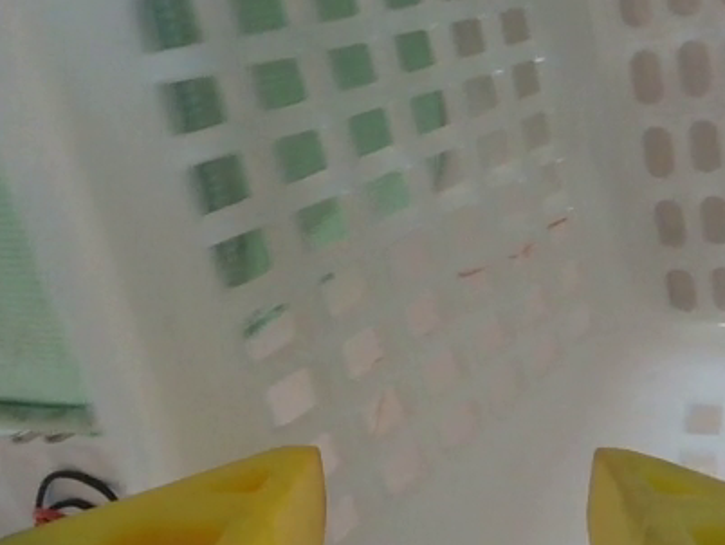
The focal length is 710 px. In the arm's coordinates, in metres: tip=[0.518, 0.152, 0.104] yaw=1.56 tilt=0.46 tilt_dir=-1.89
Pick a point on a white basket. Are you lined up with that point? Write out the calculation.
White basket: pixel (628, 147)
Where the gripper would land: (605, 271)
Error right in the image ~ 0.003 m
Error up in the image ~ 0.030 m
Image right, in the arm's axes = (cos(yaw), sin(yaw)) = (cos(1.56), sin(1.56)) = (0.011, 1.000)
Image up, in the arm's axes = (-sin(yaw), cos(yaw)) = (-1.000, 0.011)
Move = error right * image right + error up * image up = 0.003 * (0.011, 1.000) + 0.030 * (-1.000, 0.011) = (-0.030, 0.003) m
Target = tip + move = (0.518, 0.152) + (-0.030, 0.003) = (0.488, 0.155) m
Distance to move = sqrt((-0.030)**2 + 0.003**2) = 0.030 m
Lined up (within 0.02 m)? 0.030 >= 0.02, so no
